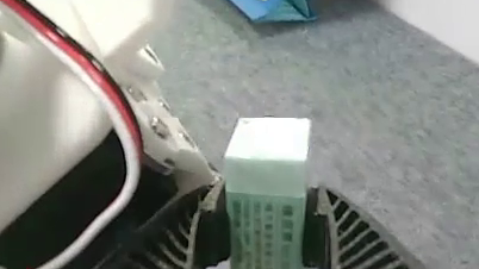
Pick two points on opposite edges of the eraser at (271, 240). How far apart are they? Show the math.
Physical size ≈ 1.6 cm
Edge pixels: (231, 239), (301, 242)
Size in pixels = √((301 − 231)² + (242 − 239)²) = 70 px
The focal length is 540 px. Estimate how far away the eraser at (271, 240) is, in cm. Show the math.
Depth = focal length × physical size / size in pixels = 540 × 1.6 / 70 = 12.3 cm
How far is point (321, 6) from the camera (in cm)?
61.7
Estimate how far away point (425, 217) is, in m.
0.385
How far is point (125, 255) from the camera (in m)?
0.093
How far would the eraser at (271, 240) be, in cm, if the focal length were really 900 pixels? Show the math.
Depth = focal length × physical size / size in pixels = 900 × 1.6 / 70 = 20.6 cm
